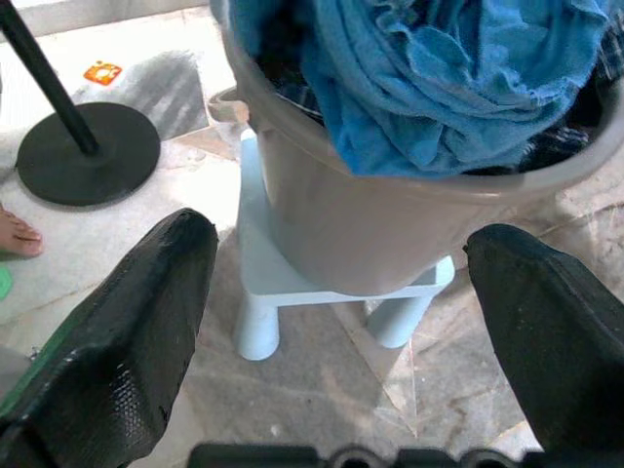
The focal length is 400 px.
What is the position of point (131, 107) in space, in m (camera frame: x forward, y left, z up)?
(0.942, 0.429, 0.297)

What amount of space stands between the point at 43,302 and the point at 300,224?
0.609m

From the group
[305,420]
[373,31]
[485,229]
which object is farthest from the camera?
[305,420]

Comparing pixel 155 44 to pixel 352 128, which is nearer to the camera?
pixel 352 128

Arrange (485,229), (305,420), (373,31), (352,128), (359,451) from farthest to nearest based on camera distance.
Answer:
(305,420) → (352,128) → (373,31) → (485,229) → (359,451)

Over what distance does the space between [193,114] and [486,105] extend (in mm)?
892

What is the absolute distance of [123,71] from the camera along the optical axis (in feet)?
3.322

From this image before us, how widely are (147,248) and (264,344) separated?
61.9 cm

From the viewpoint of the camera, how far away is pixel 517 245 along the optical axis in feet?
0.275

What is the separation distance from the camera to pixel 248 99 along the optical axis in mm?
254

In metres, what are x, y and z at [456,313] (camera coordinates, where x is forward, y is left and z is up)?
(0.800, -0.297, -0.166)

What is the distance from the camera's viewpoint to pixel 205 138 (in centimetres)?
93.7

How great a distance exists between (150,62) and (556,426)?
1.176m

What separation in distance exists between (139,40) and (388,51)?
1113mm

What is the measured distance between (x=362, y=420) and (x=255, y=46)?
63.4 centimetres

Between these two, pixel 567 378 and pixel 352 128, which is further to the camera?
pixel 352 128

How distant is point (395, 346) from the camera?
2.445ft

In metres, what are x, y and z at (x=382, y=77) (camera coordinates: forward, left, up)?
(0.191, -0.035, 0.075)

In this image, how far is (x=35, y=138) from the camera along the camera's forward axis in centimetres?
87.5

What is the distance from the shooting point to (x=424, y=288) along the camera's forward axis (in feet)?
1.748

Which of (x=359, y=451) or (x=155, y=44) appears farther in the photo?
(x=155, y=44)

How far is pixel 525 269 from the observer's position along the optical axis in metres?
0.078

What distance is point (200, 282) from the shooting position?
8.8cm
